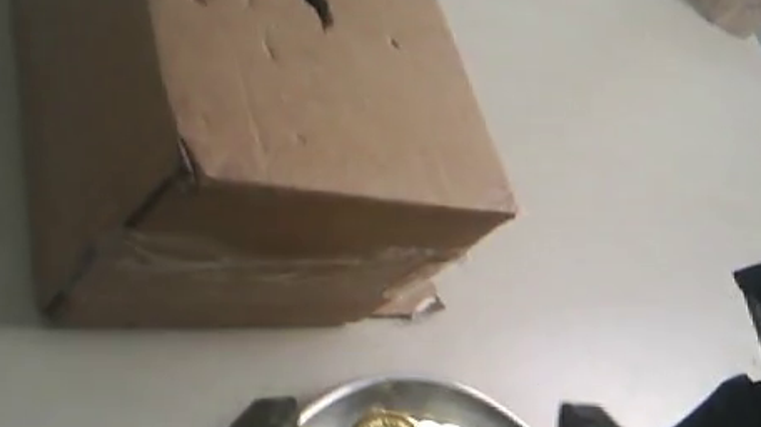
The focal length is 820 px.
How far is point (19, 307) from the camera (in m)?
0.28
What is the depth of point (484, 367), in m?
0.41
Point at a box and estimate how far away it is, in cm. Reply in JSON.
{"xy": [259, 149], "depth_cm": 23.1}
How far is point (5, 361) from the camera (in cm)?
26.5
